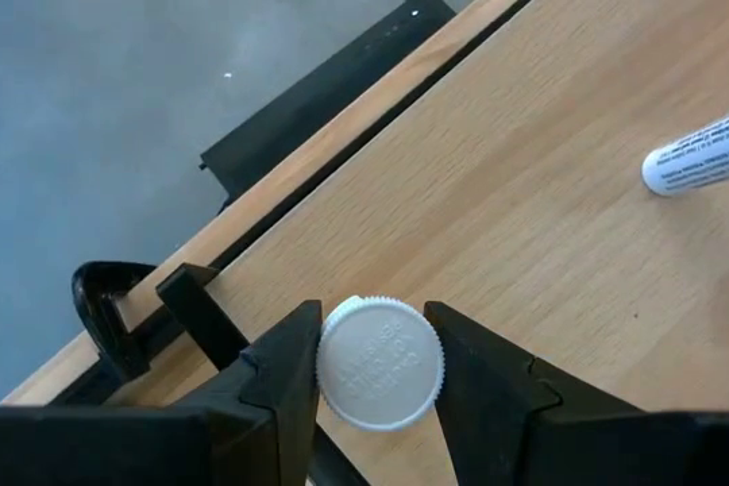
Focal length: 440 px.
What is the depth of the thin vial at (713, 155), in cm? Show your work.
Physical size: about 1.6 cm
Edges: (701, 129), (724, 179)
Apparent size = sqrt((724 - 701)^2 + (179 - 129)^2) = 55 px
Distance = focal length * physical size / apparent size = 440 * 1.6 / 55 = 12.8 cm
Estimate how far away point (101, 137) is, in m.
1.185
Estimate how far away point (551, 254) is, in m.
0.149
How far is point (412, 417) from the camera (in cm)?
8.7
